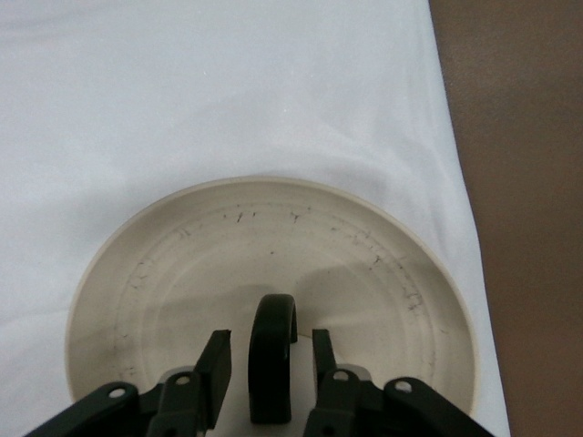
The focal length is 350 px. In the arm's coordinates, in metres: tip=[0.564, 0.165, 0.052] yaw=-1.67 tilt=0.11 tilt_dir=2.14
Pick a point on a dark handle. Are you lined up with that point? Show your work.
Dark handle: at (271, 350)
Going straight down, the gripper lands at: (270, 348)
Error right in the picture ~ 0.004 m
Error up in the picture ~ 0.012 m
Picture right, in the arm's axes = (cos(yaw), sin(yaw)) = (cos(-1.67), sin(-1.67)) = (-0.099, -0.995)
Picture up, in the arm's axes = (-sin(yaw), cos(yaw)) = (0.995, -0.099)
Move = error right * picture right + error up * picture up = 0.004 * (-0.099, -0.995) + 0.012 * (0.995, -0.099) = (0.012, -0.005) m
New position = tip + move = (0.564, 0.165) + (0.012, -0.005) = (0.576, 0.160) m
Length of the move = sqrt(0.012**2 + (-0.005)**2) = 0.013 m
Lined up (within 0.02 m)? 0.013 < 0.02, so yes
